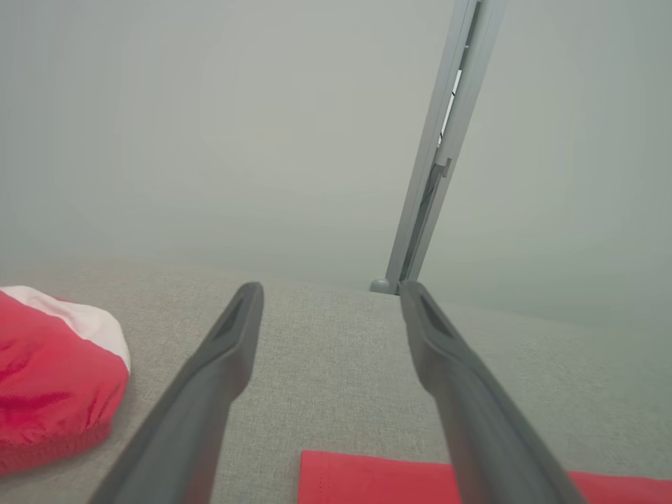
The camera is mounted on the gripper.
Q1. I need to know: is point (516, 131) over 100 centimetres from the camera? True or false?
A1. false

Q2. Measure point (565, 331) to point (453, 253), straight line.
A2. 30.4 centimetres

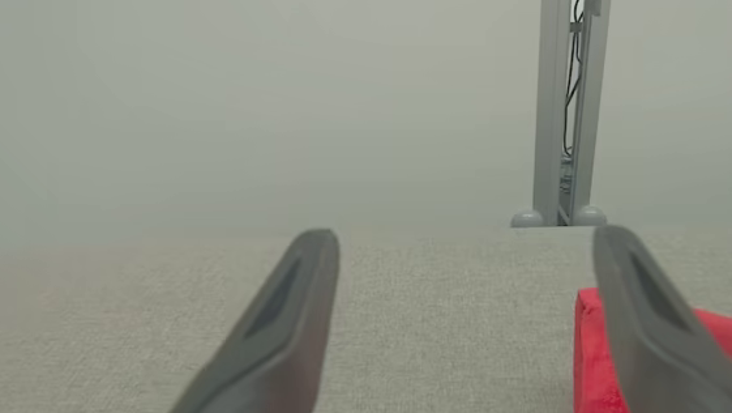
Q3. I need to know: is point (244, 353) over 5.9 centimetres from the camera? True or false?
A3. true

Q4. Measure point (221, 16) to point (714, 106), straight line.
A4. 54.6 centimetres

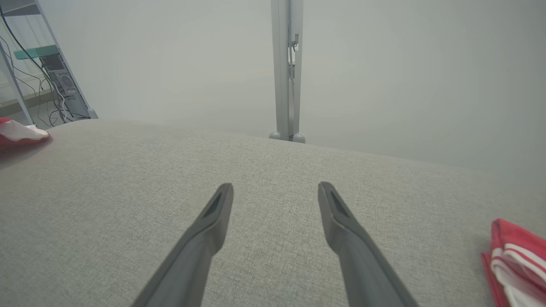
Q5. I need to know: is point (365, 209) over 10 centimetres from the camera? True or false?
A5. true

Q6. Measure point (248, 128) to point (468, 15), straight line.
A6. 57.6 centimetres

